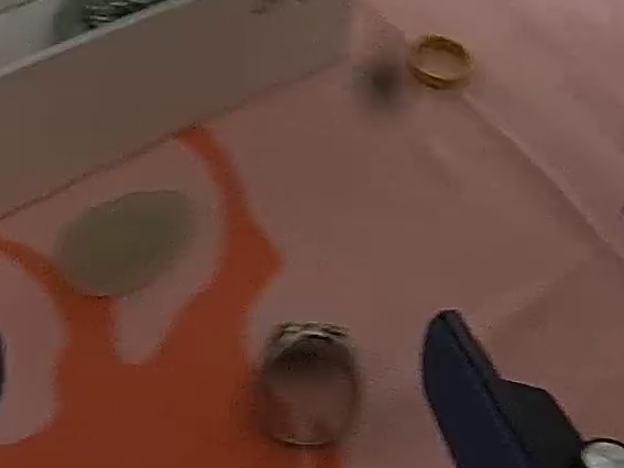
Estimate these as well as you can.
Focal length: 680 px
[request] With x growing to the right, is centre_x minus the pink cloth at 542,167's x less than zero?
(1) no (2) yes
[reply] (2)
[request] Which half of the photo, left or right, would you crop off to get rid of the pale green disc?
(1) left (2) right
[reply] (1)
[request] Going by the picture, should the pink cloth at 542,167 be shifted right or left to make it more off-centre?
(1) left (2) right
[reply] (2)
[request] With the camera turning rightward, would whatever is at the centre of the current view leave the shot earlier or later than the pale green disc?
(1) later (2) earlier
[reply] (1)
